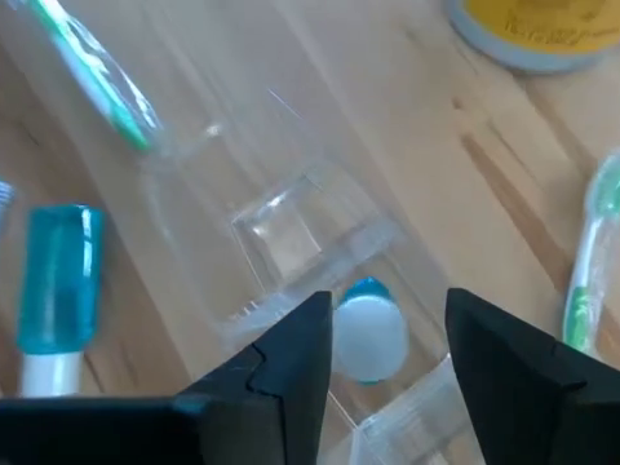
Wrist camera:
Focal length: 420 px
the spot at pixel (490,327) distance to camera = 7.7 centimetres.
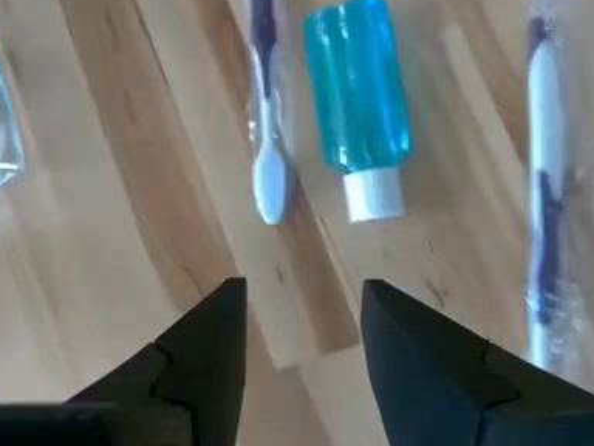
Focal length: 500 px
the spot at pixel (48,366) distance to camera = 26.4 centimetres.
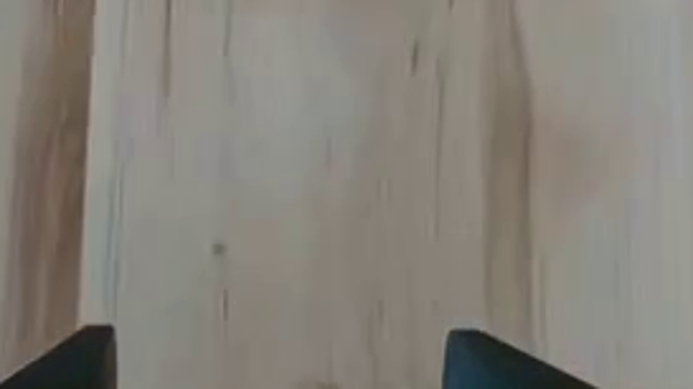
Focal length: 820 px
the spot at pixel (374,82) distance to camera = 18.9 centimetres.
